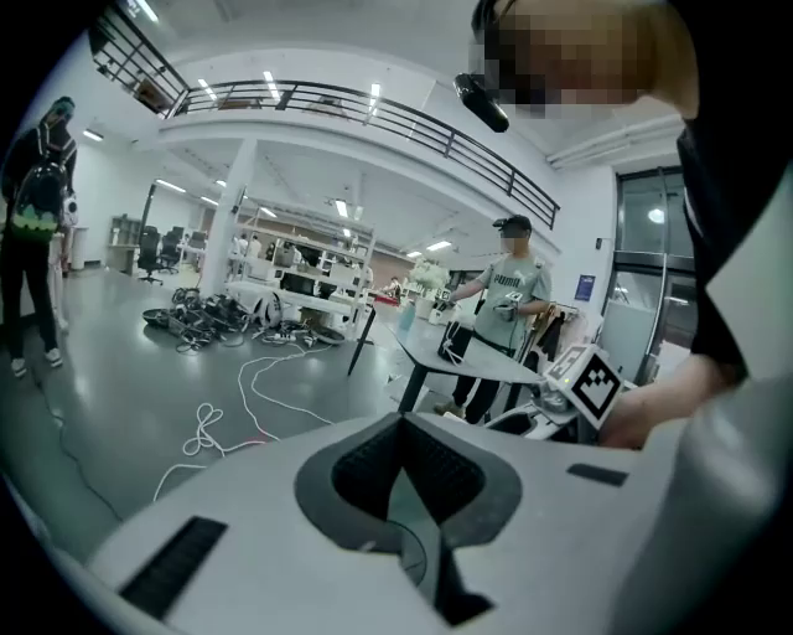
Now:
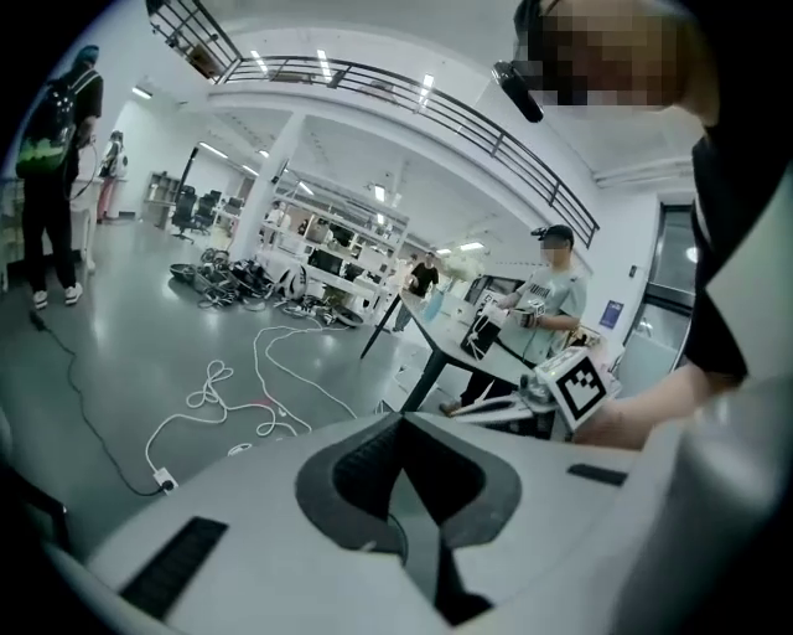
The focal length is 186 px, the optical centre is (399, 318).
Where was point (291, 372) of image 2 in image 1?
[281, 403]
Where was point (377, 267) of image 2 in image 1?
[350, 281]
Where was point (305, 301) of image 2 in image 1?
[283, 328]
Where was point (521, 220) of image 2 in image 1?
[482, 213]
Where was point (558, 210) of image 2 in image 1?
[517, 197]
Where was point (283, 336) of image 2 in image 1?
[266, 367]
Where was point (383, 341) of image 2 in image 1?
[368, 354]
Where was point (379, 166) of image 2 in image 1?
[337, 181]
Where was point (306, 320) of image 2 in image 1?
[287, 347]
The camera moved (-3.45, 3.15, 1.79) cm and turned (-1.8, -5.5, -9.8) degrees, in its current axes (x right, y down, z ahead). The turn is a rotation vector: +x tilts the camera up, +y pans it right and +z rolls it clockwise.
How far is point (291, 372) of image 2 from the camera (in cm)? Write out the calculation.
In image 1: (281, 403)
Lens distortion: too large to triangulate
Depth ≈ 107.5 cm
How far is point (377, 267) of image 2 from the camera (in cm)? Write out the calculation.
In image 1: (350, 281)
Lens distortion: small
With the camera's turn undone = (350, 281) rotated by (1.8, 5.5, 9.8) degrees = (376, 269)
Disparity in y = 269 − 267 = 2 px, too small to triangulate
Depth ≈ 240.6 cm
